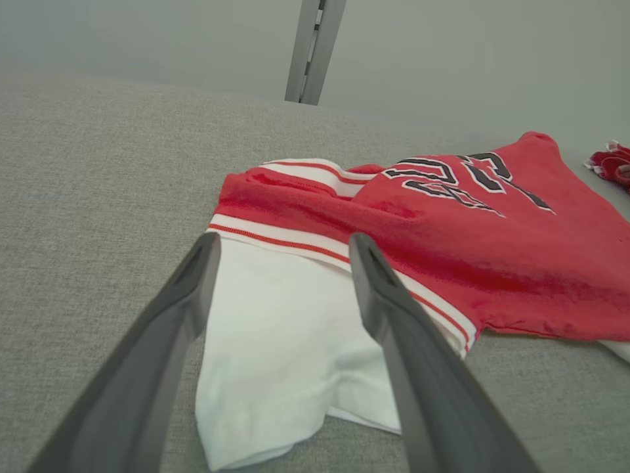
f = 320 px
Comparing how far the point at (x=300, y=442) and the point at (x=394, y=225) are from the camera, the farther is the point at (x=394, y=225).
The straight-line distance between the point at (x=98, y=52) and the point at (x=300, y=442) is 72 cm.
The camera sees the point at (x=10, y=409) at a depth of 11 cm.
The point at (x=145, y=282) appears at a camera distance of 16 cm.
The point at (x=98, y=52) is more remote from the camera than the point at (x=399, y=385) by 47 cm.
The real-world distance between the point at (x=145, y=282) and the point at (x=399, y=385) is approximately 14 cm.
